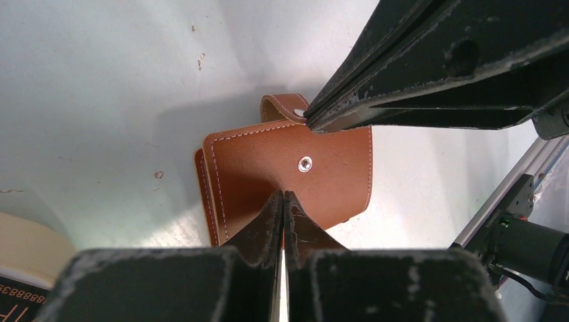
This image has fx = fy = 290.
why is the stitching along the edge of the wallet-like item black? It isn't black, the stitching is a pale, whitish colour.
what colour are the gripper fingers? black
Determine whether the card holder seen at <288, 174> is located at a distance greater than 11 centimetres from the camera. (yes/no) Yes
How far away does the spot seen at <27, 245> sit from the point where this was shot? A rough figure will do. From the look of it, the spot seen at <27, 245> is 10 centimetres from the camera.
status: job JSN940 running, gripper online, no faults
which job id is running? The running job is JSN940.
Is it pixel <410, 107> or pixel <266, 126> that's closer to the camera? Of pixel <410, 107> and pixel <266, 126>, the one in front from the camera's view is pixel <410, 107>.
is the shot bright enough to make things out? yes, brightly lit
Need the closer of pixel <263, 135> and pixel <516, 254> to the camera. Looking at pixel <263, 135> and pixel <516, 254>, the camera sits closer to pixel <263, 135>.
